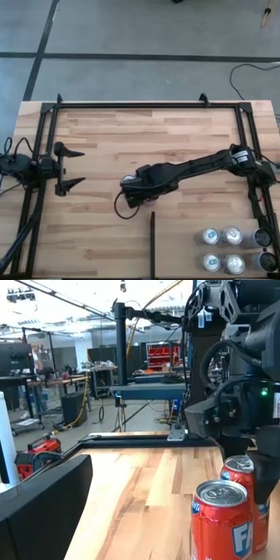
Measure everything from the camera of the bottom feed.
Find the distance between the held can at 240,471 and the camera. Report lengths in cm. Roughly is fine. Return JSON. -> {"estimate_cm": 31}
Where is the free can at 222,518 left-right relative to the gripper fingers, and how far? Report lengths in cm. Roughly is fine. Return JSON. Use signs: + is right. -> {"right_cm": 5}
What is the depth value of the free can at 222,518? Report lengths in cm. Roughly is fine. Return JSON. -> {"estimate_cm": 24}
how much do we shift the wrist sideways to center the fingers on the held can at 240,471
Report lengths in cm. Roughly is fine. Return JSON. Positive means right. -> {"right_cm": 8}
